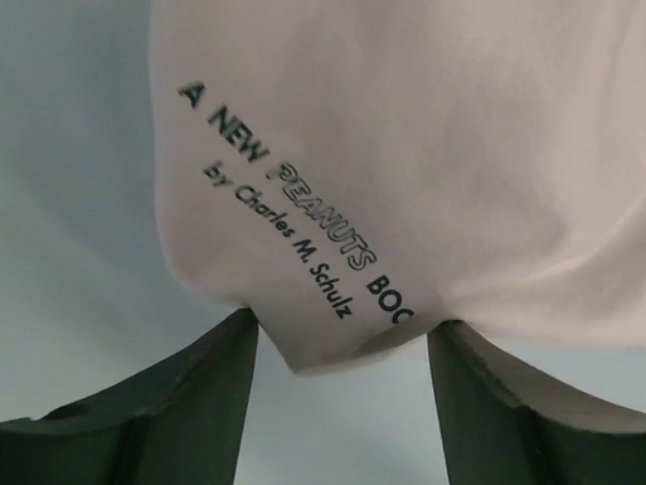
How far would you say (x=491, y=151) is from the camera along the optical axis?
118mm

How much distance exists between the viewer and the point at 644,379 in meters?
0.18

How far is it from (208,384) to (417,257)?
0.201 feet

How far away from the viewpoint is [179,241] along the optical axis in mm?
132

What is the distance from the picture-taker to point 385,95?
112 millimetres

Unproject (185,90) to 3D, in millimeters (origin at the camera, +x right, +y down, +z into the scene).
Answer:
(-30, -34, 112)

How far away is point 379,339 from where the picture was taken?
0.455ft

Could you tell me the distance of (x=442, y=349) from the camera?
0.13 metres

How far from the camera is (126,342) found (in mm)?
190

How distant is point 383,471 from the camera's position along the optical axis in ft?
0.69

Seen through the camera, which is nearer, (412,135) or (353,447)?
(412,135)

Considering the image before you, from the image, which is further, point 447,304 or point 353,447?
point 353,447

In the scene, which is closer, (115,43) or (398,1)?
(398,1)

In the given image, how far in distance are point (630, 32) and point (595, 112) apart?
0.02 metres

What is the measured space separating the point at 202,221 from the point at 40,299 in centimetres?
9.5

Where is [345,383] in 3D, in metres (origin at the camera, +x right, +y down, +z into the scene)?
(0.009, 0.055, 0.190)

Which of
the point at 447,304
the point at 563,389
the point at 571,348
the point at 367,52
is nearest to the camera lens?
the point at 563,389

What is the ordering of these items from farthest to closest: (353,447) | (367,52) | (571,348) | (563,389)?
(353,447) → (571,348) → (367,52) → (563,389)

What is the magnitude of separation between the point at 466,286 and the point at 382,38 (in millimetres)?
66

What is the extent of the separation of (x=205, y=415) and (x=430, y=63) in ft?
0.29

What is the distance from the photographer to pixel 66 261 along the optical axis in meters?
0.18

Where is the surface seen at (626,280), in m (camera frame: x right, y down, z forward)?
(0.094, 0.012, 0.147)

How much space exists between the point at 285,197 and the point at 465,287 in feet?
0.18
